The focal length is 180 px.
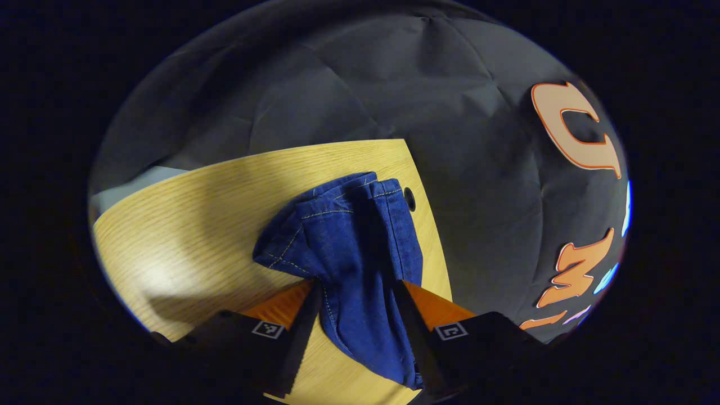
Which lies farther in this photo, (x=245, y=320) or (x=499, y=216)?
(x=499, y=216)

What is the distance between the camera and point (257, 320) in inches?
2.47

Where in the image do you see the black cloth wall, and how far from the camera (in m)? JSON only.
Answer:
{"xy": [450, 140], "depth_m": 0.379}

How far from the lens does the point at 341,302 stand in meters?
0.135

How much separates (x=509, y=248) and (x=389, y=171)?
43.9 centimetres

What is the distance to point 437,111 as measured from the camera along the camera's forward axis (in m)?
0.352

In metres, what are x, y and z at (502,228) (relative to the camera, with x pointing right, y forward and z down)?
(0.388, 0.374, 0.066)

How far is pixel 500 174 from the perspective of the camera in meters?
0.334

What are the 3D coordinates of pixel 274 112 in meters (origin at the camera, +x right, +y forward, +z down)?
(-0.254, 0.422, -0.318)

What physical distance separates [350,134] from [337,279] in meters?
0.466

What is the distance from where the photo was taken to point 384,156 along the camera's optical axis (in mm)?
310

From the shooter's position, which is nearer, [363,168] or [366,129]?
[363,168]

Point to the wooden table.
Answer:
(197, 225)

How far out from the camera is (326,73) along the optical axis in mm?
341

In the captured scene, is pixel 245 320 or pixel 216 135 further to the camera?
pixel 216 135

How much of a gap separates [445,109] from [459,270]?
569mm

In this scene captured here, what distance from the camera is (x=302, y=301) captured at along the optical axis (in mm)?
98

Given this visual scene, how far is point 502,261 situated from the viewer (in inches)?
15.97

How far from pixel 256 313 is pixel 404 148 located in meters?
0.457
